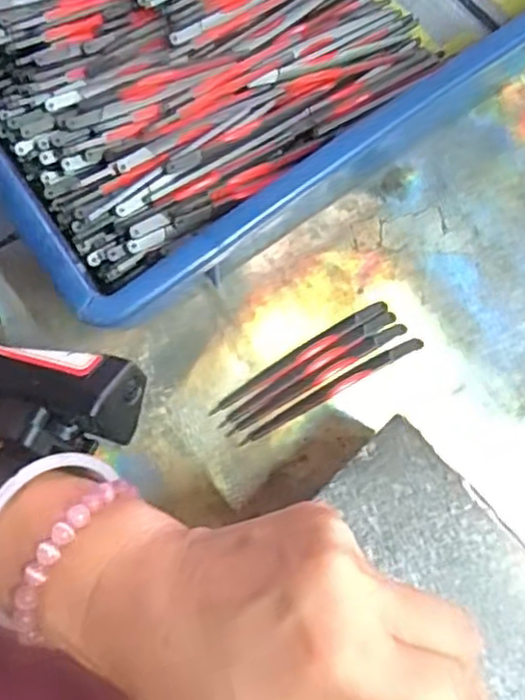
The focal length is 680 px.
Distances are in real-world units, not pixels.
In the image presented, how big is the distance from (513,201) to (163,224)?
0.655ft

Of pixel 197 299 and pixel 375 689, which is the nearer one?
pixel 375 689

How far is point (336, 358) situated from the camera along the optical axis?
0.36 meters

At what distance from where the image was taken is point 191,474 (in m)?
0.35

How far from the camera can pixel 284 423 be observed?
0.35m

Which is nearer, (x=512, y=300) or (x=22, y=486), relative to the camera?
(x=22, y=486)

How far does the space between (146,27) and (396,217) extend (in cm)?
17.5

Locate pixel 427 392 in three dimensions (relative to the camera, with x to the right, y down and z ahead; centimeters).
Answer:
(8.6, 2.1, 35.8)

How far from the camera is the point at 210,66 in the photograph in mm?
367

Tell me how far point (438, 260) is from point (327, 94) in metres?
0.11

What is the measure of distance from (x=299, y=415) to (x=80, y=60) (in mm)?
222

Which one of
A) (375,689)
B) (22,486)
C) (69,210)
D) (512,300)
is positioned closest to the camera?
(375,689)

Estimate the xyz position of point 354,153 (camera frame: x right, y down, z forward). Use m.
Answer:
(0.043, -0.093, 0.314)

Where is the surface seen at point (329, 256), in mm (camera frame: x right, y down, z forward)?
(38, -53, 378)

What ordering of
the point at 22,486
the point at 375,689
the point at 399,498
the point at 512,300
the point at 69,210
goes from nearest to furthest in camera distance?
the point at 375,689, the point at 22,486, the point at 399,498, the point at 69,210, the point at 512,300

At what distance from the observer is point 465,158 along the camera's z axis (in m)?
0.39

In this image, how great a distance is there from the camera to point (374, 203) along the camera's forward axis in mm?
384

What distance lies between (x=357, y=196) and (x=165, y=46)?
13.6cm

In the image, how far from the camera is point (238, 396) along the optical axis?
36.0 cm

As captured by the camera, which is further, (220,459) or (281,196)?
(220,459)

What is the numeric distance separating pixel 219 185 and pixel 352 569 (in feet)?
0.66

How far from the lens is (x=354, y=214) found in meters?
0.39

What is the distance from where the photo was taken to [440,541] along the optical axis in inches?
11.17
